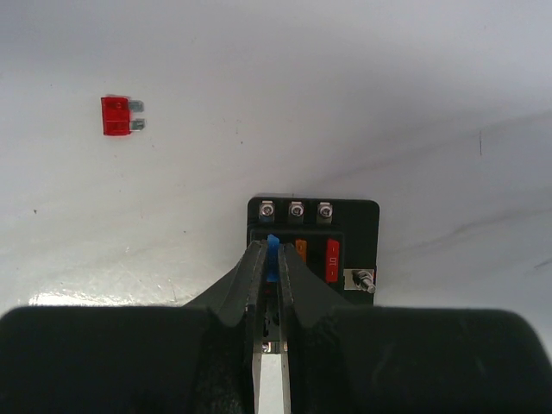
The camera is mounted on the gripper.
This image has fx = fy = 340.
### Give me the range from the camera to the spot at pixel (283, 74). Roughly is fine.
18 cm or so.

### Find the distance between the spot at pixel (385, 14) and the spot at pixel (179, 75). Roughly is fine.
That's roughly 11 cm.

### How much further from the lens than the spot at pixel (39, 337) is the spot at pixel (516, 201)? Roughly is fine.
Roughly 17 cm.

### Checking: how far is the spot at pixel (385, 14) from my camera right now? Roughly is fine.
Its depth is about 18 cm.

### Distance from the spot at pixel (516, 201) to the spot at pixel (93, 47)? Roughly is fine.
25 cm or so.

